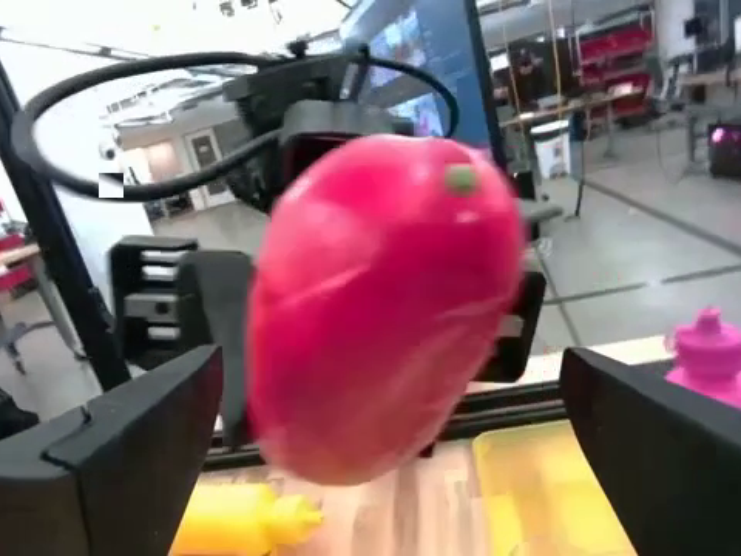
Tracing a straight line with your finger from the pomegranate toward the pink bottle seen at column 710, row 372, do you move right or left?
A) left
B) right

B)

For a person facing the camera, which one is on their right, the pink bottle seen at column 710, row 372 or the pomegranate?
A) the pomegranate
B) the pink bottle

A)

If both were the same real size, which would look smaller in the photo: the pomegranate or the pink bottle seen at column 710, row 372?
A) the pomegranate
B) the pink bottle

B)

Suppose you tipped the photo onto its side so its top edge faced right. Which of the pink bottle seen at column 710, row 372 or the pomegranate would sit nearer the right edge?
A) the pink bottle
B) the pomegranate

B)

